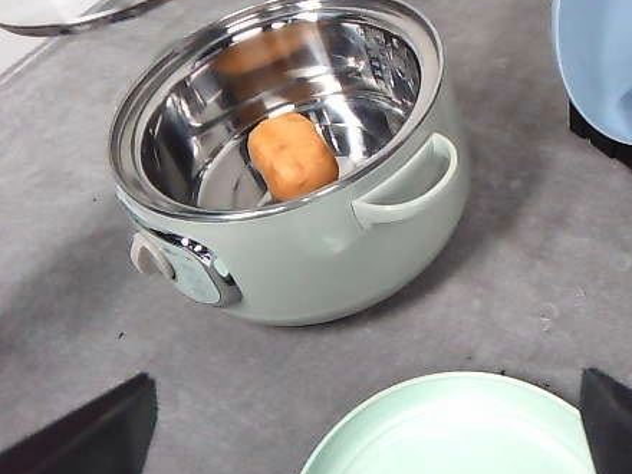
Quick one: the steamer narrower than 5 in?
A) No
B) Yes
A)
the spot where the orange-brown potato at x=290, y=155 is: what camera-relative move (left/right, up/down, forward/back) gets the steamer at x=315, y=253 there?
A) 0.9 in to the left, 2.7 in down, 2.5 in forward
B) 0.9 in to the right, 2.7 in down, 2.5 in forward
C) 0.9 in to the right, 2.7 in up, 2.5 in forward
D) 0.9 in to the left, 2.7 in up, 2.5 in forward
D)
